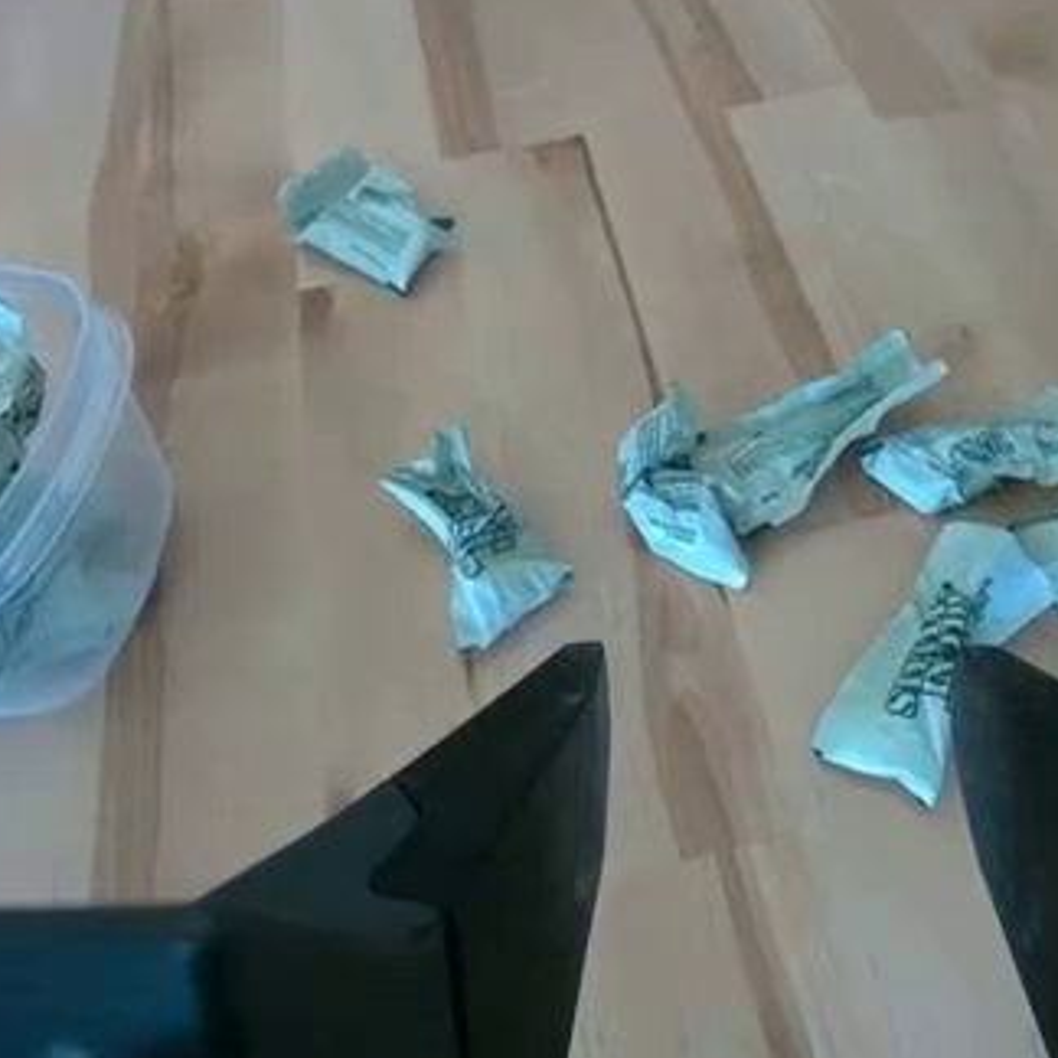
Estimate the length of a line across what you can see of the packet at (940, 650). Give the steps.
Actual span ≈ 5.8 cm
Edges: (869, 777), (1007, 532)
Apparent span = √((1007 - 869)² + (777 - 532)²) = 281 px
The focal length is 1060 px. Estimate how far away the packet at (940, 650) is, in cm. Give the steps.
Distance = focal length · actual span / apparent span = 1060 · 5.8 / 281 = 21.9 cm
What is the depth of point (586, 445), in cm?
25.2
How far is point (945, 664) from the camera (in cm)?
20.5
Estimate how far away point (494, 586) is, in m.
0.220
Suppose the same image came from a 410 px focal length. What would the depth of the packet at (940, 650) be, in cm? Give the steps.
Distance = focal length · actual span / apparent span = 410 · 5.8 / 281 = 8.5 cm
